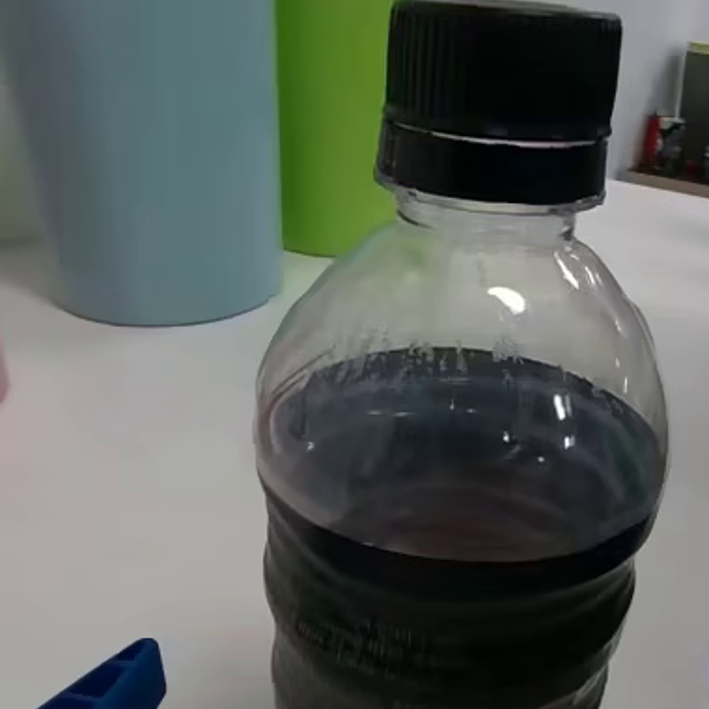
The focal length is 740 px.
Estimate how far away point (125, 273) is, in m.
0.422
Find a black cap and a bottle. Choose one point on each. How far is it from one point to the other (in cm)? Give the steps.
Black cap: pixel (495, 101), depth: about 8.5 cm
Bottle: pixel (458, 467), depth: about 9.7 cm
Gap in the image plane: about 4.3 cm
Depth gap = 9.7 - 8.5 = 1.2 cm
Total distance = sqrt(gap in the image plane^2 + depth gap^2) = sqrt(4.3^2 + 1.2^2) = 4.5 cm
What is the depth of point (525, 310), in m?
0.098
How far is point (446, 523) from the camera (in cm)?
9.8
